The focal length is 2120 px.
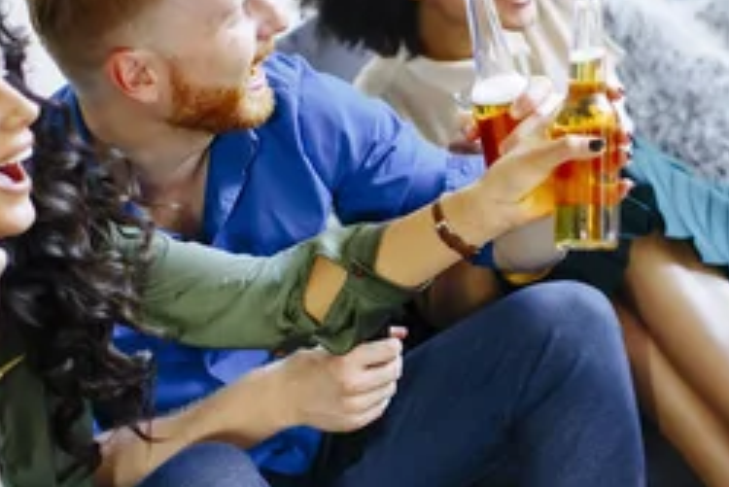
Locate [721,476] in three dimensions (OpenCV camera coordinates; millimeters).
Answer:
(432, 283, 2543)

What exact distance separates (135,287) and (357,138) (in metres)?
0.38

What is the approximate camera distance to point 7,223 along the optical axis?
2061mm

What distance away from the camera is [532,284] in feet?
8.03

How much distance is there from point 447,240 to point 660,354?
0.51 metres

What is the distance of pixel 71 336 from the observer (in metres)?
2.17

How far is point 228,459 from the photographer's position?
7.34 ft

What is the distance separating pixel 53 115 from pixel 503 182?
484mm

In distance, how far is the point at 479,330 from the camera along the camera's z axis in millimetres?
2359

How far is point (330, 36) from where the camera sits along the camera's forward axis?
2.96 metres

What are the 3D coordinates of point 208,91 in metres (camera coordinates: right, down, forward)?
(-0.17, -0.17, 2.37)

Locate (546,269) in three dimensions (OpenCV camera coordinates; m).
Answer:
(0.22, 0.03, 2.51)

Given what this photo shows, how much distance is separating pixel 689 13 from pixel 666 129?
0.27 meters

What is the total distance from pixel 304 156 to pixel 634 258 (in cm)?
44

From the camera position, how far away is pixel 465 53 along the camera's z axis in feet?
9.42

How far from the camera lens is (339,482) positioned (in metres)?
2.41

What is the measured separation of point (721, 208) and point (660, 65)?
0.38 meters

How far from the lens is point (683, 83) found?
9.88 ft
